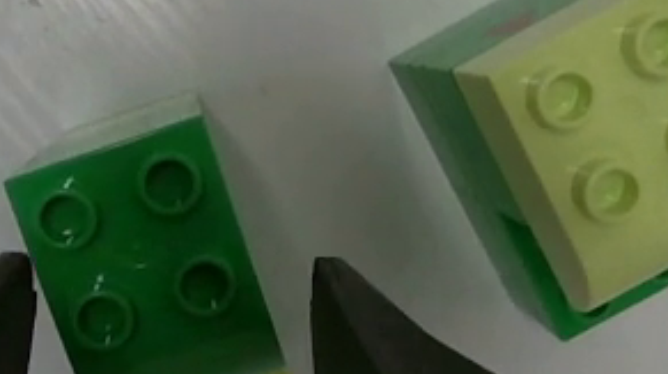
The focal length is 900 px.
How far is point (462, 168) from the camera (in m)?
0.18
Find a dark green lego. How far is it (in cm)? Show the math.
Position in the image: (125, 212)
Opposite edges: (44, 295), (240, 230)
Size in pixels = √((240 - 44)² + (295 - 230)²) = 206 px
Physical size ≈ 3.1 cm
Distance = focal length × physical size / size in pixels = 900 × 3.1 / 206 = 13.5 cm
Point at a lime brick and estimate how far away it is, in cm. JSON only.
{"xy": [604, 108], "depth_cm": 13.3}
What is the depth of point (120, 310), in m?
0.14
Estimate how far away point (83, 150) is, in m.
0.14
